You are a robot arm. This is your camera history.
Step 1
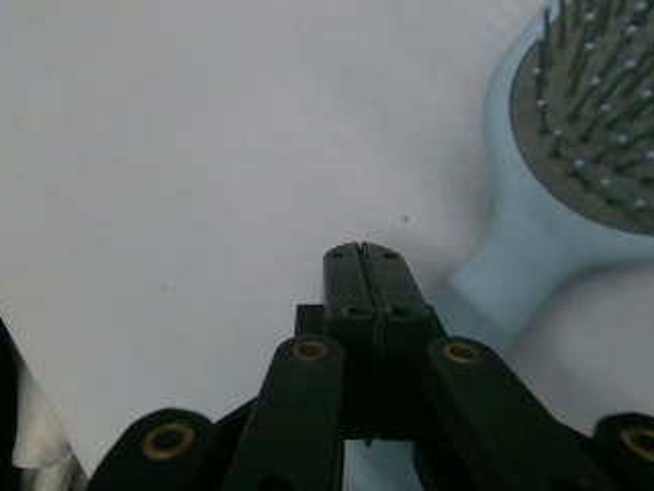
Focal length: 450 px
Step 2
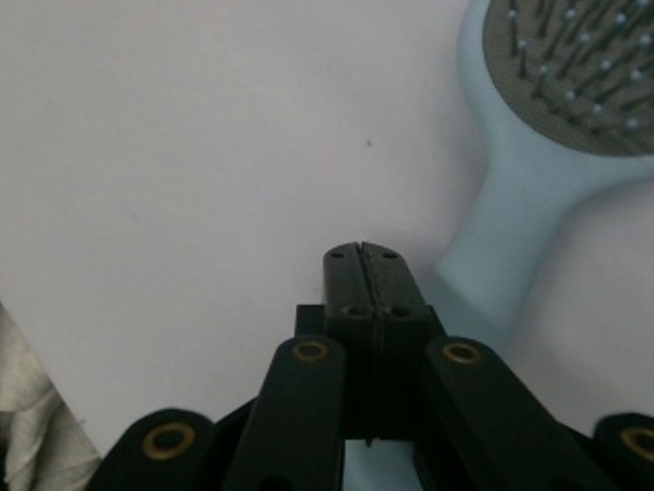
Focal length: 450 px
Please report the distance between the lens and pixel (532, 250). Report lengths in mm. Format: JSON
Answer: {"result_mm": 91}
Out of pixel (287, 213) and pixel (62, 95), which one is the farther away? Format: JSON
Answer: {"result": "pixel (62, 95)"}
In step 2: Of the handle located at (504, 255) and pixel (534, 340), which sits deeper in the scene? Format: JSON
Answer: {"result": "pixel (534, 340)"}
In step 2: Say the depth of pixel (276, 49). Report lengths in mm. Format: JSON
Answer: {"result_mm": 144}
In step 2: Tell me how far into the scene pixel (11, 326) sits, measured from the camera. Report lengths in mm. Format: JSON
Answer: {"result_mm": 204}
